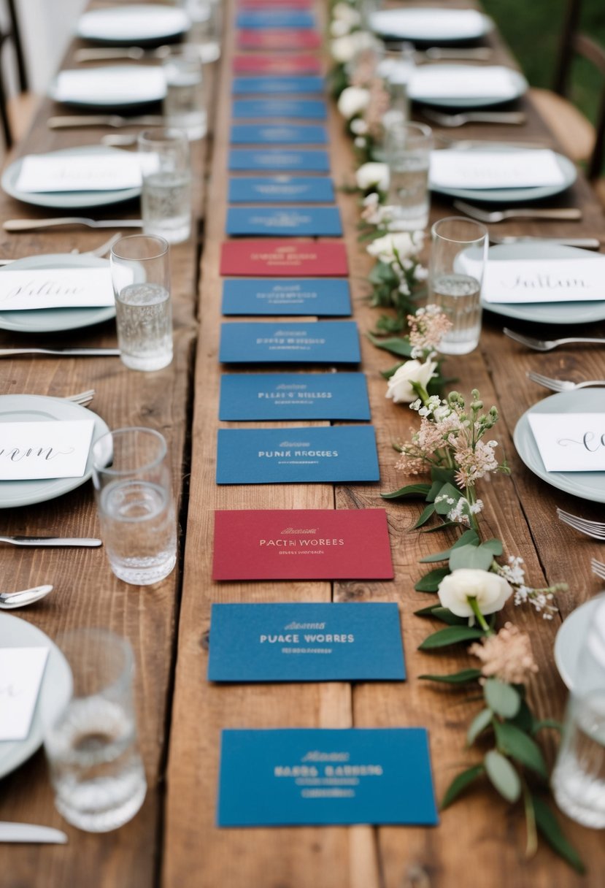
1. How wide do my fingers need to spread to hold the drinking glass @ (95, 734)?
0.07 meters.
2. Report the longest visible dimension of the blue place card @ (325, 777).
0.16 meters.
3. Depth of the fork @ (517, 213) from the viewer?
1.77 meters.
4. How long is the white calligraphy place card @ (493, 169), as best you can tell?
0.17 meters.
